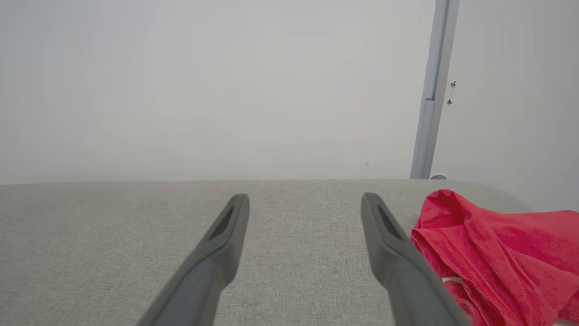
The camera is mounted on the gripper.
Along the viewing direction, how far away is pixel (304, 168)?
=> roughly 24.9 inches
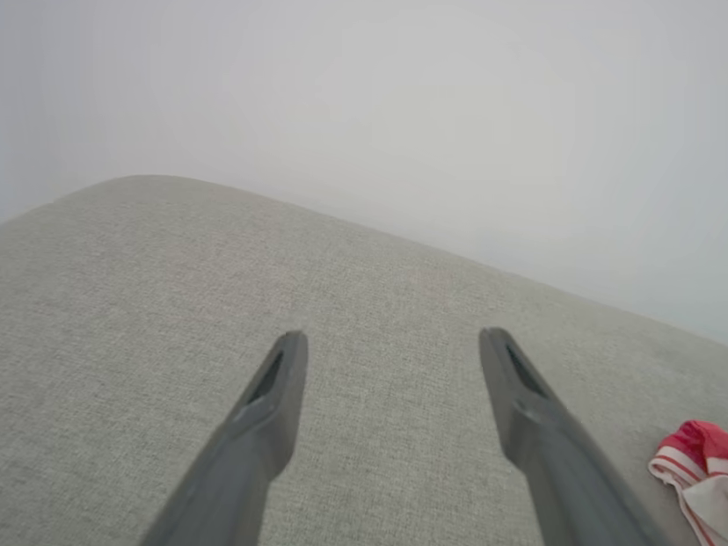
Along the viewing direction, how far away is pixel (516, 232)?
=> roughly 23.2 inches
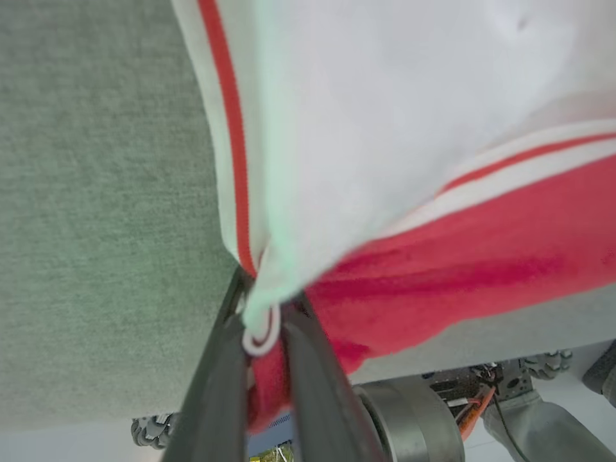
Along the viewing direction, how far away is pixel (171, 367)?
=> roughly 4.4 inches
